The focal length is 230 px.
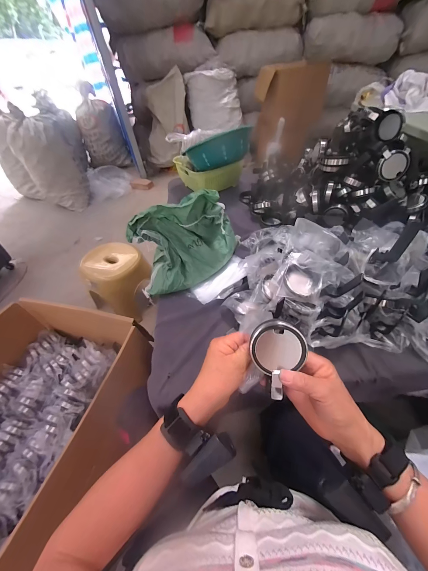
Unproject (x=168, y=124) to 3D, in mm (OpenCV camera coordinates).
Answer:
(-397, -1393, 2019)

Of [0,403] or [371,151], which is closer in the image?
[371,151]

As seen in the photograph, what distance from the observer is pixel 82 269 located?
1.04m

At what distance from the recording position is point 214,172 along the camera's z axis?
0.83 meters

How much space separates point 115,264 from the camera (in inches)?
41.41

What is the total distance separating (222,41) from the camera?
1968mm

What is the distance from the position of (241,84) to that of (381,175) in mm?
2205

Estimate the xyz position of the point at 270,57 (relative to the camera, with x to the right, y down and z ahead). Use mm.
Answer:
(488, -1951, 1992)

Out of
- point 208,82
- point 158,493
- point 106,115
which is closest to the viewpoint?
point 158,493

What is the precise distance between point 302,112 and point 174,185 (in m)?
1.40

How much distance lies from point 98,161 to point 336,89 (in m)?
2.38

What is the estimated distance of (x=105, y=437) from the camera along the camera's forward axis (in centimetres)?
55.3

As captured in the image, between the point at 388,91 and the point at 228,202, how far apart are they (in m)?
0.69

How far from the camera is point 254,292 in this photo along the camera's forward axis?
1.640 ft

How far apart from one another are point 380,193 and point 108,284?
3.454 ft

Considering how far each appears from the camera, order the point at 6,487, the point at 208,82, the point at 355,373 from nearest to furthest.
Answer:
the point at 355,373 → the point at 6,487 → the point at 208,82

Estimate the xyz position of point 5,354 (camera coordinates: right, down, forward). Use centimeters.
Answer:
(-69.4, 23.0, 77.5)

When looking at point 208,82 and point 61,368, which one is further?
point 208,82

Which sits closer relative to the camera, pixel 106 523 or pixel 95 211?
pixel 106 523

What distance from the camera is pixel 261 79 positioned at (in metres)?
1.65

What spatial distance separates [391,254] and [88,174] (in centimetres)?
251.0

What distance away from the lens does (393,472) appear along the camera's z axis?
0.820 feet

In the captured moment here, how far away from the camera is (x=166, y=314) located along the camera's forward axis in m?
0.54
